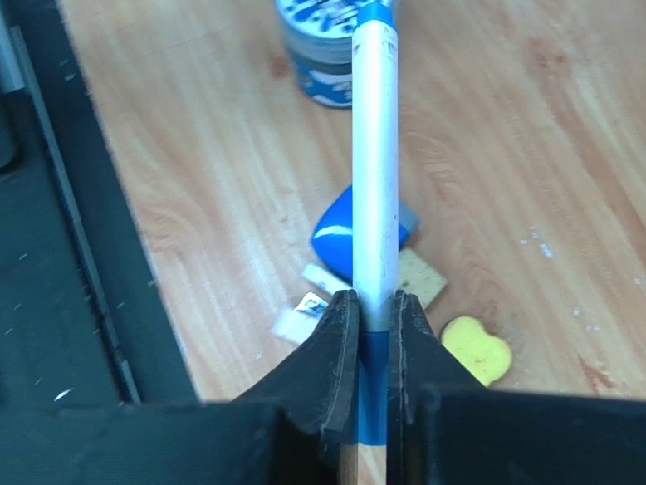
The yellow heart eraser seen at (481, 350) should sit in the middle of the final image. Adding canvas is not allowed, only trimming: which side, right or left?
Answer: Left
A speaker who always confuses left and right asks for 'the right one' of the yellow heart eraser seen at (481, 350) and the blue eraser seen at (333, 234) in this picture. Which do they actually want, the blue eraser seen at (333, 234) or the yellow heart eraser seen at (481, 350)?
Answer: The blue eraser
